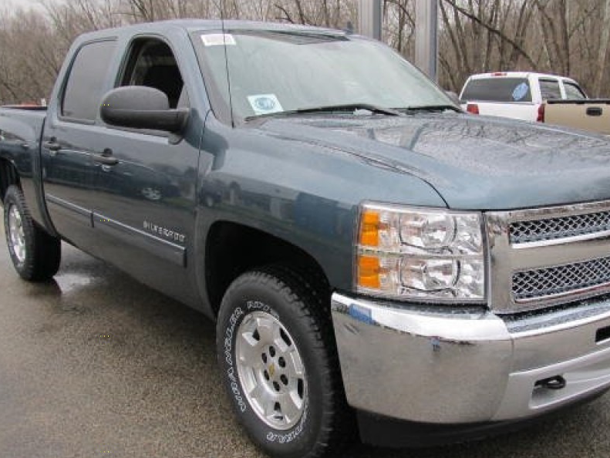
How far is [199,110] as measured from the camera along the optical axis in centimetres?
307

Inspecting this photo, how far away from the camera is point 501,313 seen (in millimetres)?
2072

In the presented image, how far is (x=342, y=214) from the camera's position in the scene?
7.18ft

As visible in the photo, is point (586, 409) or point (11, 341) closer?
point (586, 409)

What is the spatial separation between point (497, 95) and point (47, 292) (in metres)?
8.81

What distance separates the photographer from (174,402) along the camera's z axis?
328cm

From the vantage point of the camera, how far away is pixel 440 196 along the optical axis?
2.06m

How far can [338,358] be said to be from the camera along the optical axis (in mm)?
2329

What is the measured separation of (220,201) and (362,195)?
814mm

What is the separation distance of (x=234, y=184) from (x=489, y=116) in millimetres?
1648

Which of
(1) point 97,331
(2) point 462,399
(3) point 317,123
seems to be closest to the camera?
(2) point 462,399

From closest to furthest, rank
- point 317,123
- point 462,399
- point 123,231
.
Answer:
point 462,399 → point 317,123 → point 123,231

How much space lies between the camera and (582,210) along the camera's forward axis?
2193 millimetres

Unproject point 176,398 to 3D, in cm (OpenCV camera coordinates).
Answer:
(-66, 87, 333)

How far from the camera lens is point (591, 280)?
2268 mm

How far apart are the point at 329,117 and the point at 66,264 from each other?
12.7ft

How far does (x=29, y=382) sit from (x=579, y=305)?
9.32 feet

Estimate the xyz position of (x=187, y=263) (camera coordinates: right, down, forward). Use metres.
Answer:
(-0.55, 0.16, 3.09)

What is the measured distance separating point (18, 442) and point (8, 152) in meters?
2.91

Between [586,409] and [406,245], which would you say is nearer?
[406,245]

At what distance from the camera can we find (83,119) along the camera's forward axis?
4.18 m

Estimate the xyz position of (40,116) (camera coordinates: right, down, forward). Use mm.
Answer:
(-1884, -805, 4756)
